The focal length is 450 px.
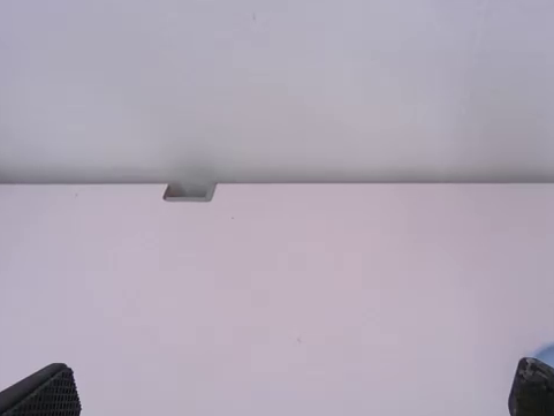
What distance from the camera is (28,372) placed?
0.429 metres

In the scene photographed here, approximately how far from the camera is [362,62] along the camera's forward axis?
45.4 centimetres

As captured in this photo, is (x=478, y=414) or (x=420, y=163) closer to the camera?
(x=478, y=414)

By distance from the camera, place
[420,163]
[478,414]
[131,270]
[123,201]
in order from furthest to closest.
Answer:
[123,201], [420,163], [131,270], [478,414]

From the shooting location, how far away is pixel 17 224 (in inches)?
22.71

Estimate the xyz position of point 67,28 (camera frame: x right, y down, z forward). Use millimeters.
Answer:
(-218, -187, 478)

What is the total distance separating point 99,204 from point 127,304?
0.170 metres

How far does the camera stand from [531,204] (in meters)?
0.482

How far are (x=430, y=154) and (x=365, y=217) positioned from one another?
10.8 cm

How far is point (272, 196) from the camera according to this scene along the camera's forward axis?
0.547 meters

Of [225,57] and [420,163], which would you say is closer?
[225,57]

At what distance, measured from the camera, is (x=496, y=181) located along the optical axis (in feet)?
1.748

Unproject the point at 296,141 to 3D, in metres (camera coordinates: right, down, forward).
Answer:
(0.023, -0.079, 0.538)

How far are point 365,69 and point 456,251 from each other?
0.206 m

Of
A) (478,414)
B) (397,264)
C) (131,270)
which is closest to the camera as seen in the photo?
(478,414)

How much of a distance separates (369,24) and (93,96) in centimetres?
32.4

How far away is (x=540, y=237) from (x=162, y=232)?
41.0 centimetres

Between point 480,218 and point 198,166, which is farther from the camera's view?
point 198,166

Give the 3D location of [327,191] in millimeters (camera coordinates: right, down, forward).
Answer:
(60, -19, 539)

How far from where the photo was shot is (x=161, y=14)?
1.480ft

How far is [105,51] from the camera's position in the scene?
490 millimetres

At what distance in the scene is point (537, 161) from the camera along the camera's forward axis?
0.505 metres

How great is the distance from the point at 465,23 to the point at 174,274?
1.239 ft
